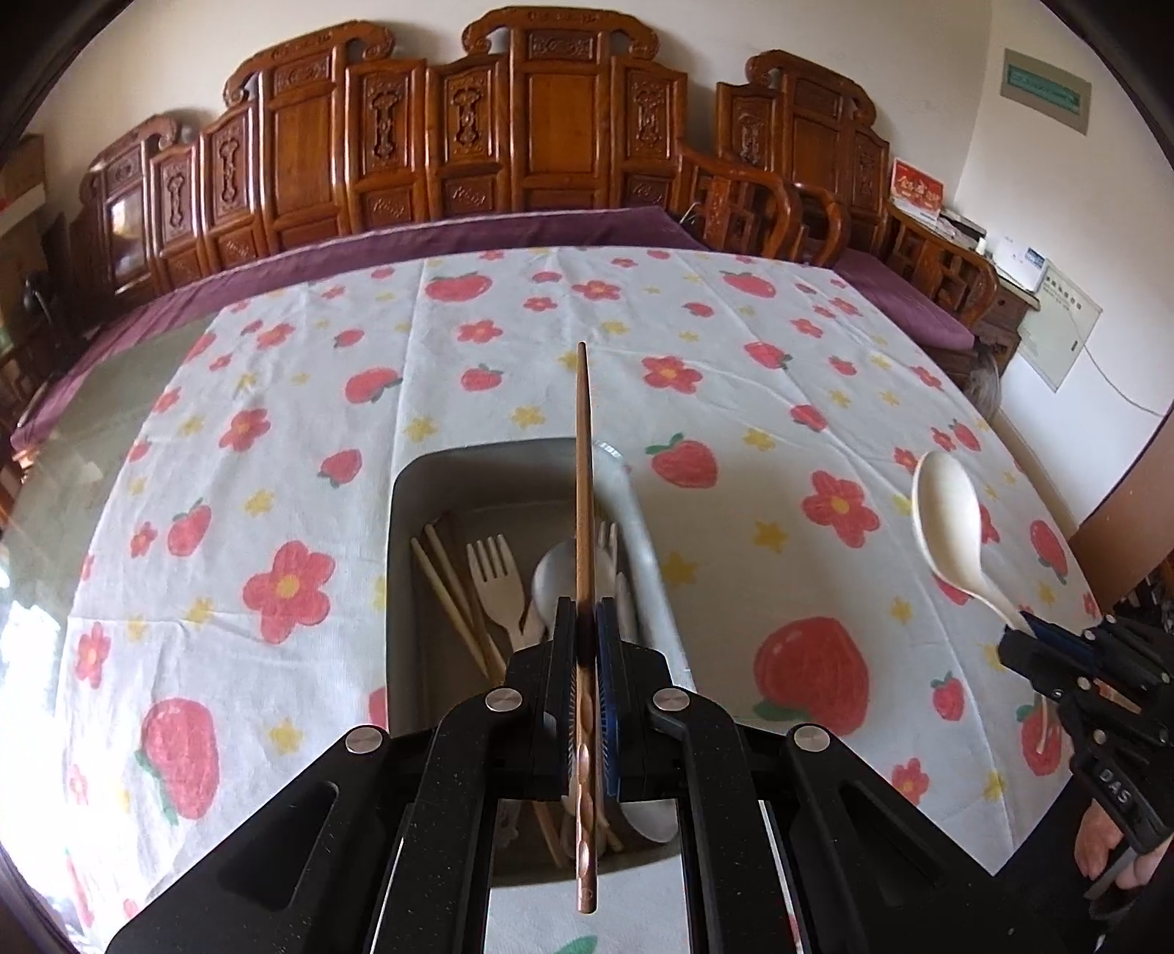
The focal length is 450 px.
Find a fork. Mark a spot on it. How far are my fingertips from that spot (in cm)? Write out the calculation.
Where the fingertips would meet: pixel (585, 617), depth ≈ 13.1 cm
Fork: pixel (491, 561), depth ≈ 23.9 cm
Ahead = object depth − fingertip depth = 23.9 − 13.1 = 10.8 cm
Right of the fingertips ≈ -5.1 cm
Down from the fingertips ≈ -0.1 cm
Distance = √(ahead² + right² + down²) = √(10.8² + (-5.1)² + (-0.1)²) = 11.9 cm
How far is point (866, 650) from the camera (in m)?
0.230
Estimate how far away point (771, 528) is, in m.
0.285
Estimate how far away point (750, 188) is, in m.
0.719
